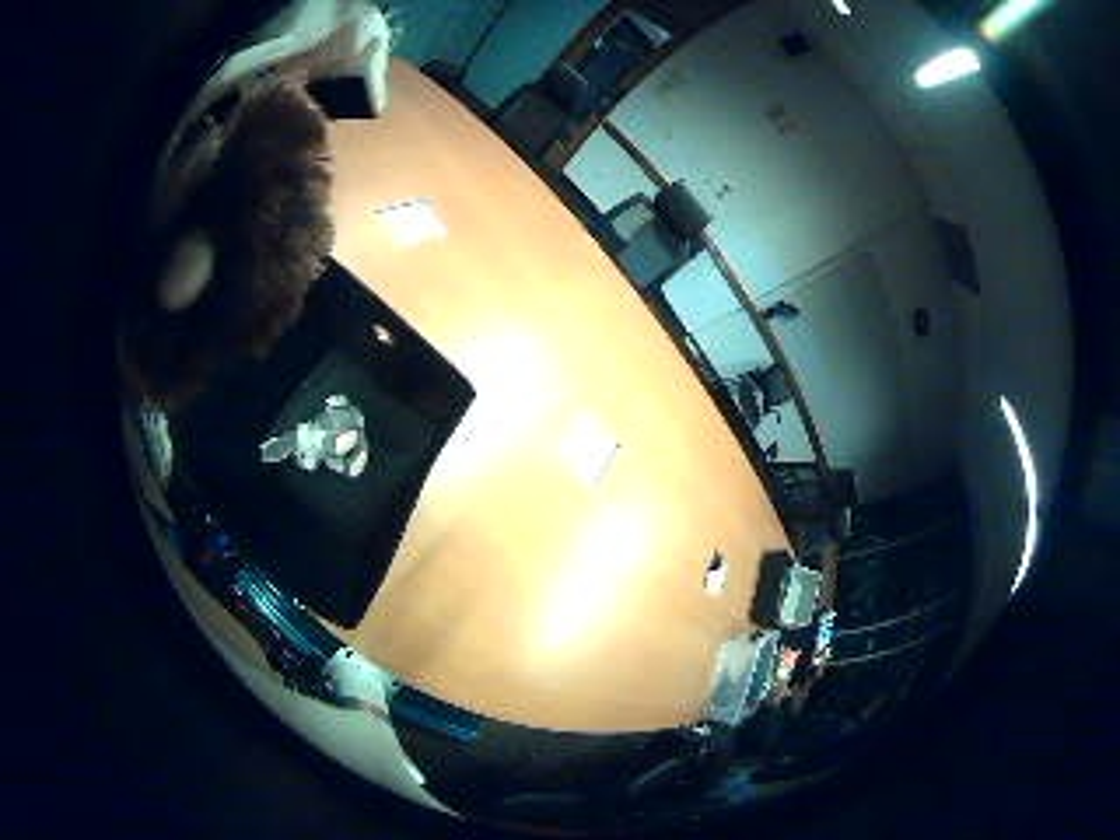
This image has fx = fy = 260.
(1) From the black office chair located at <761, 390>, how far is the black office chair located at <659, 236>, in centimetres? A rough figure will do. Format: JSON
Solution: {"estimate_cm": 231}
